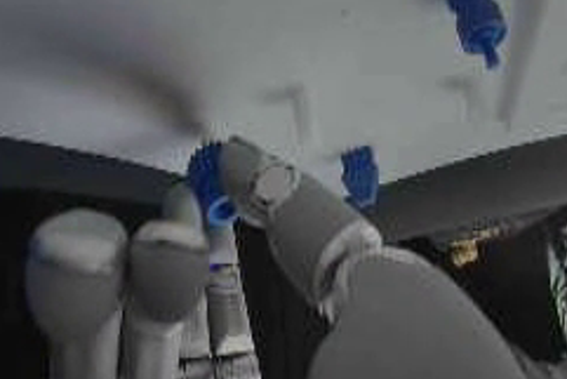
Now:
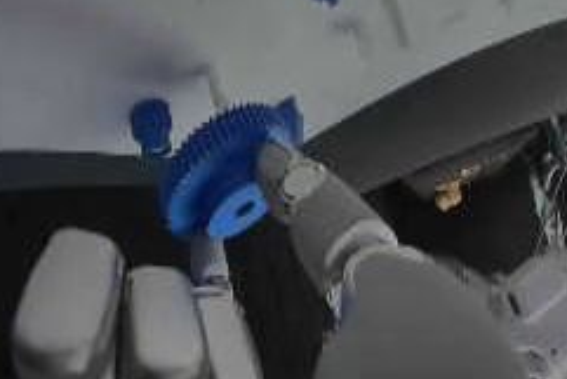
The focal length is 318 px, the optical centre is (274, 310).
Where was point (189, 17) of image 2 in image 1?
[305, 25]
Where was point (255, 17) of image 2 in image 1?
[377, 49]
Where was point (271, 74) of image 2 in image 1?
[362, 117]
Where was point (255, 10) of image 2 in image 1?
[381, 41]
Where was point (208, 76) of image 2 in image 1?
[295, 100]
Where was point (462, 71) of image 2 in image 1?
[534, 150]
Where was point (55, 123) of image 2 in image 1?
[96, 119]
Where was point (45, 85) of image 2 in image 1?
[93, 66]
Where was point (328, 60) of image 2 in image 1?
[426, 116]
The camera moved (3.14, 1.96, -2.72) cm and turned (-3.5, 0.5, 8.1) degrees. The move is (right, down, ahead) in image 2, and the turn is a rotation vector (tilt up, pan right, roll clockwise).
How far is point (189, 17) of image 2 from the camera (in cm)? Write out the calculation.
Same point in image 1: (305, 25)
Lens distortion: too large to triangulate
Estimated depth ~ 10.1 cm
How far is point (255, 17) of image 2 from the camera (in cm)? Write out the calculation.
Same point in image 1: (377, 49)
Lens distortion: too large to triangulate
Estimated depth ~ 11.3 cm
